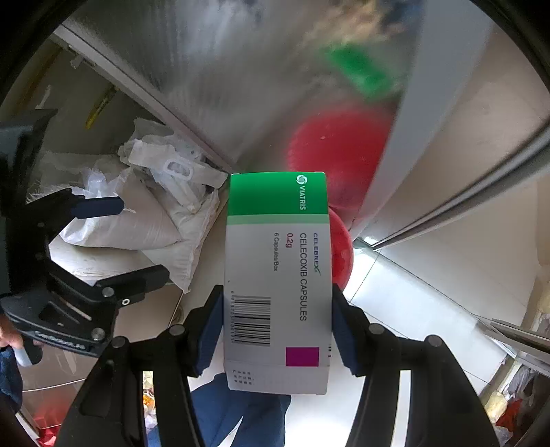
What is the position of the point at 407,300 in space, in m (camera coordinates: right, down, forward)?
(0.386, 0.201, 0.502)

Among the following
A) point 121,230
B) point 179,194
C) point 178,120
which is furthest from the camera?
point 179,194

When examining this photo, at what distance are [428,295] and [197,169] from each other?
2.328 ft

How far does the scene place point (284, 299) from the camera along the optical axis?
0.093 metres

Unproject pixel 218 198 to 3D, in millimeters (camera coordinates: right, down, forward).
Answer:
(-144, -84, 499)

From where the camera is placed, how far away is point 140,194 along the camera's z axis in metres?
0.367

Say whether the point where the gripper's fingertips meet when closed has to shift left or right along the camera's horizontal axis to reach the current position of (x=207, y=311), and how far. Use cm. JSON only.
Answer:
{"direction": "left", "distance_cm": 3.2}

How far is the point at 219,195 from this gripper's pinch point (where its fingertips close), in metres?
0.420

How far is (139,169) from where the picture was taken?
36.2 centimetres

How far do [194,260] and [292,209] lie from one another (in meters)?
0.457

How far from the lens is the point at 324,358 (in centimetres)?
8.6

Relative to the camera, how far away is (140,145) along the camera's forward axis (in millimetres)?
323

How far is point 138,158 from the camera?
0.333 m

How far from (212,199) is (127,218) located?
0.689 feet

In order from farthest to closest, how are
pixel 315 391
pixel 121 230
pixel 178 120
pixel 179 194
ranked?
1. pixel 179 194
2. pixel 121 230
3. pixel 178 120
4. pixel 315 391

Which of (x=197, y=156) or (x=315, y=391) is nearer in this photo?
(x=315, y=391)

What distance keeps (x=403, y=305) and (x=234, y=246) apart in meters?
0.600

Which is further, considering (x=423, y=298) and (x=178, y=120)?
(x=423, y=298)

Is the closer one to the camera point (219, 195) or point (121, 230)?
point (121, 230)

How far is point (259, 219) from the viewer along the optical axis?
0.105 meters

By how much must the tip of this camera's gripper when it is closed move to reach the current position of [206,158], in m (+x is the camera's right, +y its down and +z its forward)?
(-0.153, -0.196, 0.284)

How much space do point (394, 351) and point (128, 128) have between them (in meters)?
0.531

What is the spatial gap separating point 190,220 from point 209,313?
0.430m

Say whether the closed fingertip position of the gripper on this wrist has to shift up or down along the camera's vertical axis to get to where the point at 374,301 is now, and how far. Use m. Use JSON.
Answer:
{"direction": "down", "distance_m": 0.163}

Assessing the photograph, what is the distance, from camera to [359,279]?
554mm

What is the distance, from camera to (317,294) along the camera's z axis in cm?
9.3

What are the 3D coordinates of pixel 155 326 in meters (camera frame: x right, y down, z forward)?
(-0.380, 0.297, 0.525)
